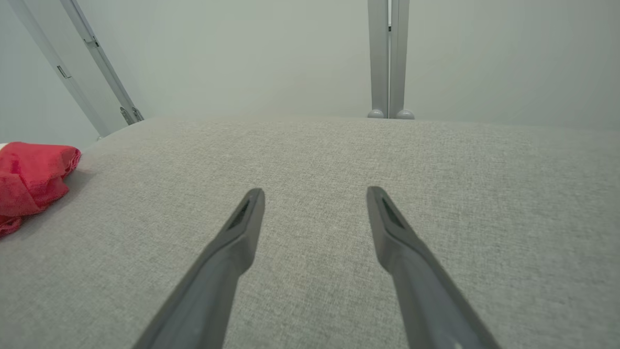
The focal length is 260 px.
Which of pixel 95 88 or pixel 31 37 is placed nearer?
pixel 31 37

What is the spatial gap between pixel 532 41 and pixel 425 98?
0.616 feet

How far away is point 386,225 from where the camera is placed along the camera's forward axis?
0.084m

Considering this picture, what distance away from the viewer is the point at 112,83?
95.2 centimetres

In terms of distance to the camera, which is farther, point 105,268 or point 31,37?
point 31,37

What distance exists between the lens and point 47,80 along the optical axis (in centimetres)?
64.5

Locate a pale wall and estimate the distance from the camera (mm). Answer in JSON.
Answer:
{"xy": [233, 50], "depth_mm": 671}

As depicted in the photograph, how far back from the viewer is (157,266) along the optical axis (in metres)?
0.169

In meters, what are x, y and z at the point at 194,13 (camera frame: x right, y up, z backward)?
(-0.300, 0.418, -0.653)

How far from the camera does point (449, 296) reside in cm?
6.2

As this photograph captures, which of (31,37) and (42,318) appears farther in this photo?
(31,37)

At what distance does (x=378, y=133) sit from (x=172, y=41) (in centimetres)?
75.4

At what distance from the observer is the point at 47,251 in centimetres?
20.3

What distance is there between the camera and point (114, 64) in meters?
0.917

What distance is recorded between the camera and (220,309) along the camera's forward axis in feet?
0.211

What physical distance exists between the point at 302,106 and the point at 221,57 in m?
0.268

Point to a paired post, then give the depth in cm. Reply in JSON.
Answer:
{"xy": [388, 50], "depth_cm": 52.0}

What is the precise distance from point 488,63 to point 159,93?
976mm

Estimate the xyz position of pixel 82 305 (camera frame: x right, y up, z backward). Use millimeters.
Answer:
(-144, -84, -156)
